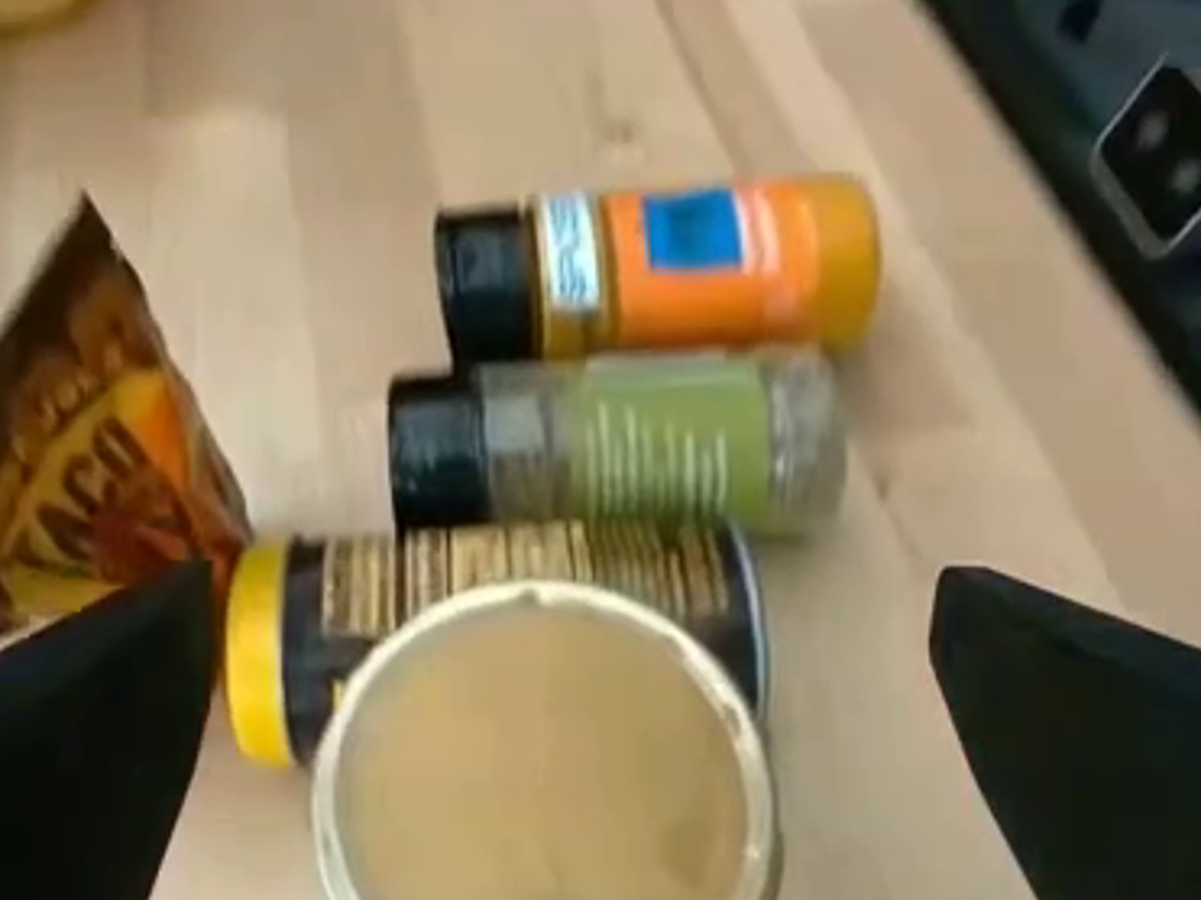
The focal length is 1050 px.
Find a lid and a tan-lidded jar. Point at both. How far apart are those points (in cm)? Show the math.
Lid: pixel (483, 234), depth ≈ 27.2 cm
Tan-lidded jar: pixel (548, 843), depth ≈ 13.0 cm
Offset in the image plane ≈ 10.2 cm
Depth offset = 27.2 - 13.0 = 14.2 cm
Total distance = sqrt(offset in the image plane^2 + depth offset^2) = sqrt(10.2^2 + 14.2^2) = 17.5 cm
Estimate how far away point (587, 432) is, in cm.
23.9
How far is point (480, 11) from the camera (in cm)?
39.4
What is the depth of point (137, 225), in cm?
34.1
